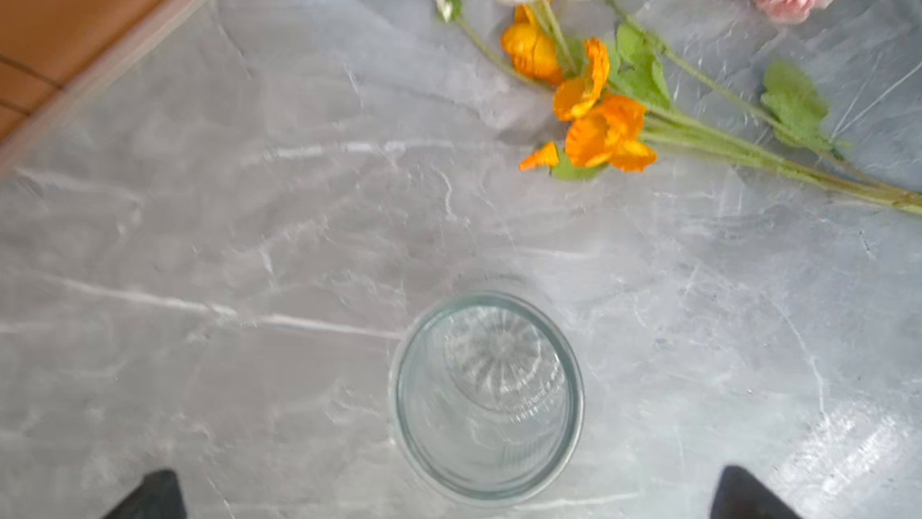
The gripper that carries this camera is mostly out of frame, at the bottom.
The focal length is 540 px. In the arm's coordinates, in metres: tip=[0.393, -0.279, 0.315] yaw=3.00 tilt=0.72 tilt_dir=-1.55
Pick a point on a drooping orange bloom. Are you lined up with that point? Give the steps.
Drooping orange bloom: pixel (580, 91)
Where the gripper would land, going straight down: (503, 375)
Gap right in the picture ≈ 0.056 m
Gap up in the picture ≈ 0.168 m
Picture right, in the arm's axes = (cos(yaw), sin(yaw)) = (cos(3.00), sin(3.00)) = (-0.990, 0.141)
Picture up, in the arm's axes = (-sin(yaw), cos(yaw)) = (-0.141, -0.990)
Move = gap right · picture right + gap up · picture up = 0.056 · (-0.990, 0.141) + 0.168 · (-0.141, -0.990) = (-0.079, -0.158) m
Goal = tip + move = (0.393, -0.279) + (-0.079, -0.158) = (0.314, -0.437) m
Length of the move = √((-0.079)² + (-0.158)²) = 0.177 m
Lined up (within 0.02 m)? 0.177 ≥ 0.02, so no
